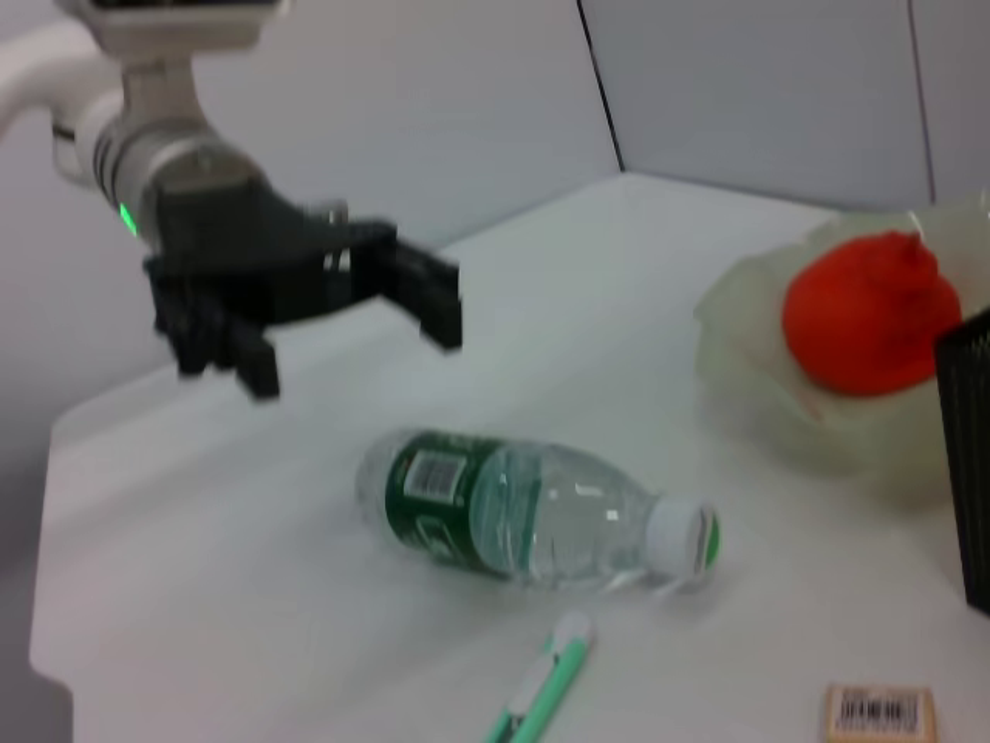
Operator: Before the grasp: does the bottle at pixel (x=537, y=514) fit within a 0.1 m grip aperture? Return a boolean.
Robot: true
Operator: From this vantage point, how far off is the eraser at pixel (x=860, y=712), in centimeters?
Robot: approximately 29.4 cm
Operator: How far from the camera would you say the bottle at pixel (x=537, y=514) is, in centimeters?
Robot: approximately 38.7 cm
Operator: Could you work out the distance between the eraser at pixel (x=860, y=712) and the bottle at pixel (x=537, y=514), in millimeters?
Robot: approximately 142 mm
